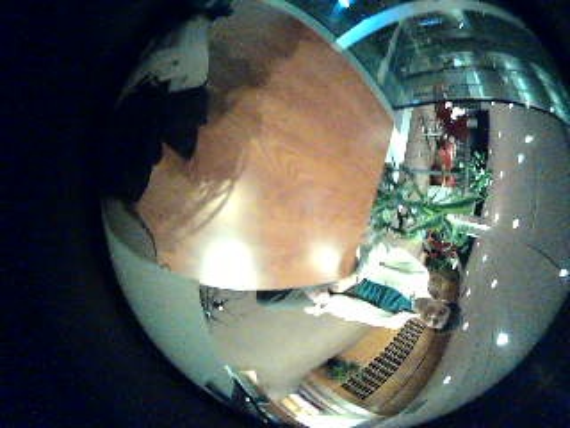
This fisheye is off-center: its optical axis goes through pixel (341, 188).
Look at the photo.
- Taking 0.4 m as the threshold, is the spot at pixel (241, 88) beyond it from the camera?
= No
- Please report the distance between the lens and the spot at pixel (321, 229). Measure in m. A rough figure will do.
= 0.31
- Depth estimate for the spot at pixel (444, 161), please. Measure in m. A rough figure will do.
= 3.60
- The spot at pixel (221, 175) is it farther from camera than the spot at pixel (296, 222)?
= No
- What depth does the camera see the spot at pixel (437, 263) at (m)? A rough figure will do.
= 4.29
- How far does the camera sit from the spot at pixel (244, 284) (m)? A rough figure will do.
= 0.19
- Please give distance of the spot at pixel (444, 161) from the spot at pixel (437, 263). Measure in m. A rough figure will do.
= 4.05
